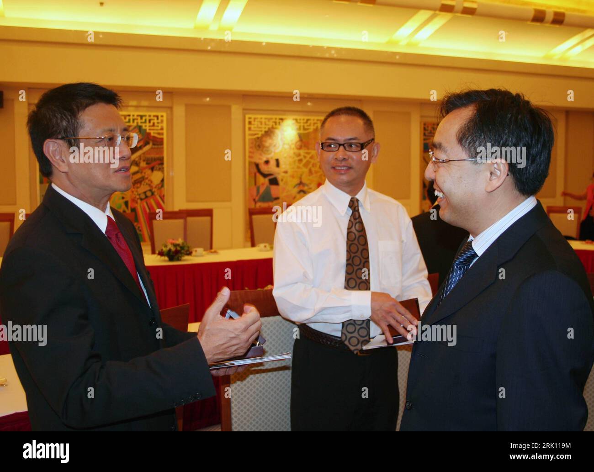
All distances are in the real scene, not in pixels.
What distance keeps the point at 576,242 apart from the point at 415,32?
4714mm

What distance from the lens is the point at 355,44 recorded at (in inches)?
354

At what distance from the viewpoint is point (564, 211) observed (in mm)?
7402

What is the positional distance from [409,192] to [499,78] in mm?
2718

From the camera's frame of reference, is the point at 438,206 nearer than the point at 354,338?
No

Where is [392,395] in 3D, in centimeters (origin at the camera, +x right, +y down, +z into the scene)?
(42, 69, 221)

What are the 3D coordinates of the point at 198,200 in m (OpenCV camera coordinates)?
(-1.73, -0.63, 8.92)

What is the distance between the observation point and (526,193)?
1.38m

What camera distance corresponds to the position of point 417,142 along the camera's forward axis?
32.9ft

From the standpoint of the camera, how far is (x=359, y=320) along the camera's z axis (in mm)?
2115

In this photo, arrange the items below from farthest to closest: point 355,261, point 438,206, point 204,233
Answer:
point 204,233 > point 438,206 > point 355,261

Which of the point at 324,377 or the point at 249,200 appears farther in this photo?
the point at 249,200

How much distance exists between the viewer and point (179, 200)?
28.9 feet

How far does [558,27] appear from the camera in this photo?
30.6 ft

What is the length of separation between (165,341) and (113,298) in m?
0.39

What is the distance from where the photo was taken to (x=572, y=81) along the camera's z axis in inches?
404

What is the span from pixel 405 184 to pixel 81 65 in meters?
6.14

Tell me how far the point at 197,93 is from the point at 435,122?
470 centimetres

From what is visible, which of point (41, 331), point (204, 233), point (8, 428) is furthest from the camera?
point (204, 233)

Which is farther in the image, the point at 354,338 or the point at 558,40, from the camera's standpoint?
the point at 558,40

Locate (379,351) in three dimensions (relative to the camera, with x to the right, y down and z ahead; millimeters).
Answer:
(353, 492, 2160)

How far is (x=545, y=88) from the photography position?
10.0 meters

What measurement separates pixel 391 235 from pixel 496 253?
3.49 feet
